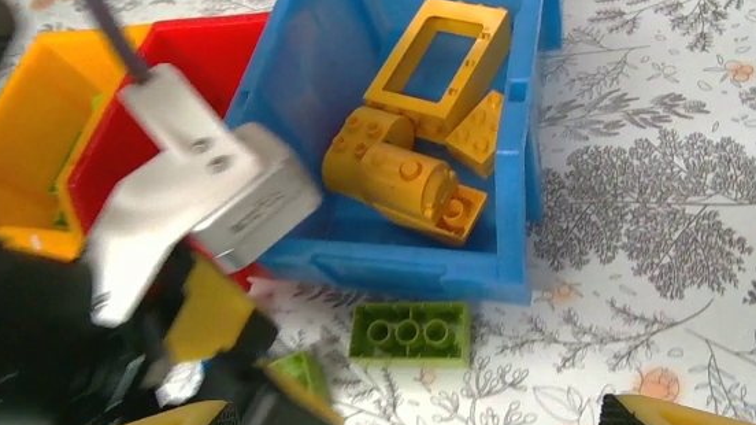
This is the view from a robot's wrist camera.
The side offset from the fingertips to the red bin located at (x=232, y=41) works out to 13 centimeters to the left.
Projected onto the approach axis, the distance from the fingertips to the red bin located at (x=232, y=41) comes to 33 centimeters.
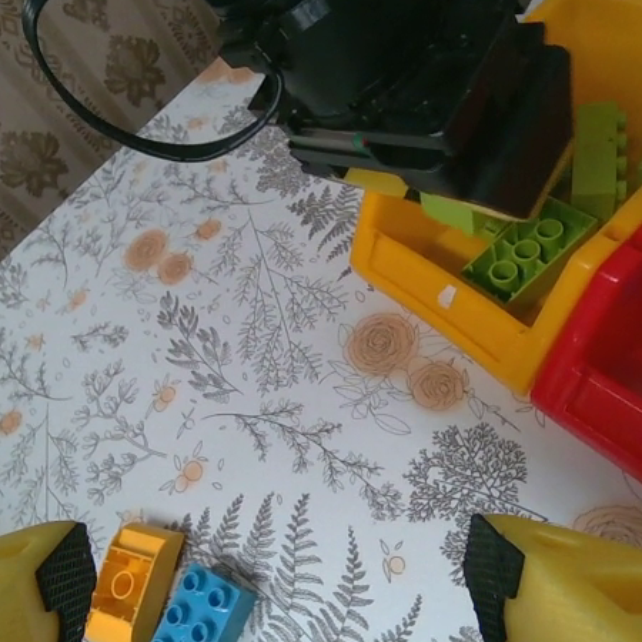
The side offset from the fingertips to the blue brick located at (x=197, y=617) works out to 4 centimeters to the left.
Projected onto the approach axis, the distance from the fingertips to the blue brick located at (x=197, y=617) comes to 11 centimeters.
